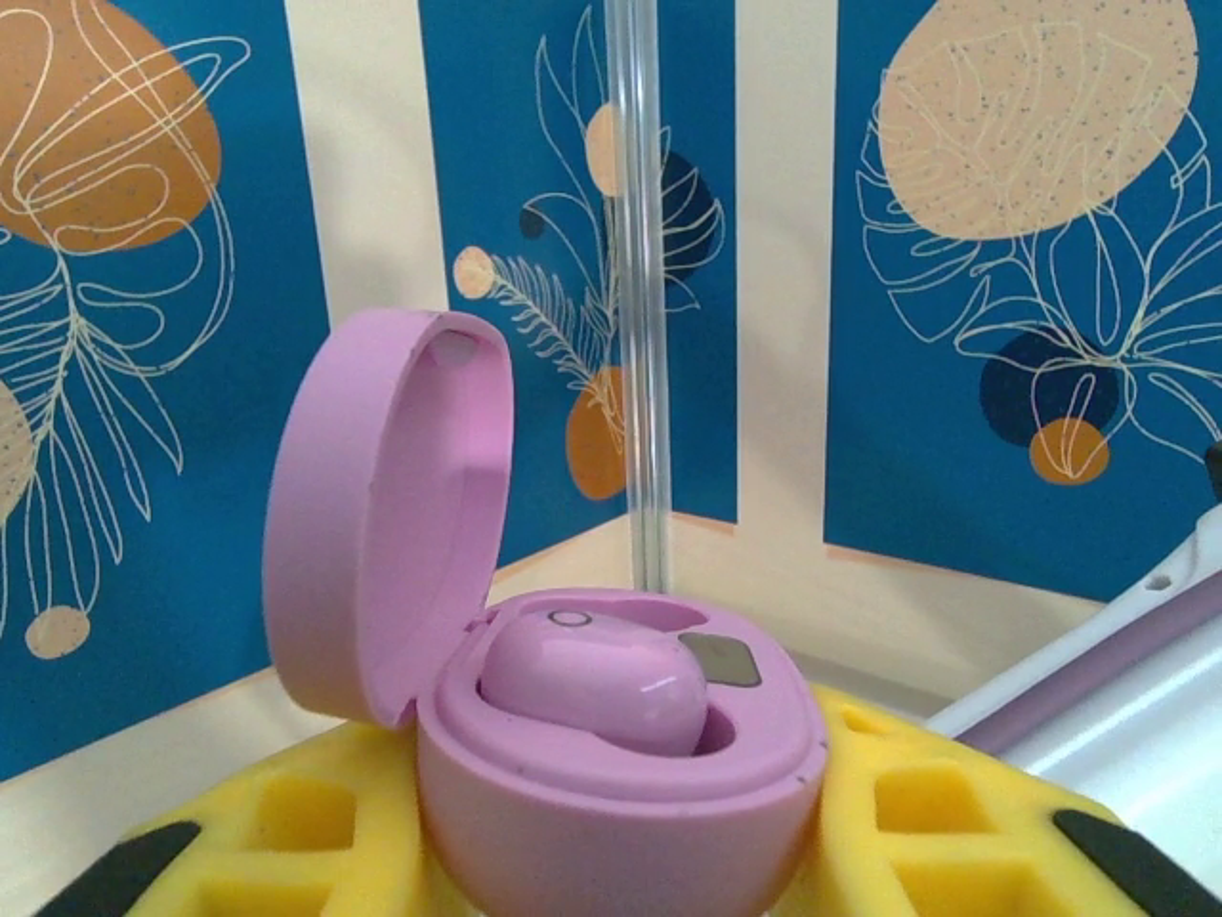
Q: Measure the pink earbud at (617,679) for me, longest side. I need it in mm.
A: 20 millimeters.
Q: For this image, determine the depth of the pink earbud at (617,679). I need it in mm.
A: 64 millimeters.
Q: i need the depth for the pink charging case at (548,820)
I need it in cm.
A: 5.6 centimeters.
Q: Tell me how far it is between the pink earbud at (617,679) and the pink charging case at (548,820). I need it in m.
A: 0.013 meters.
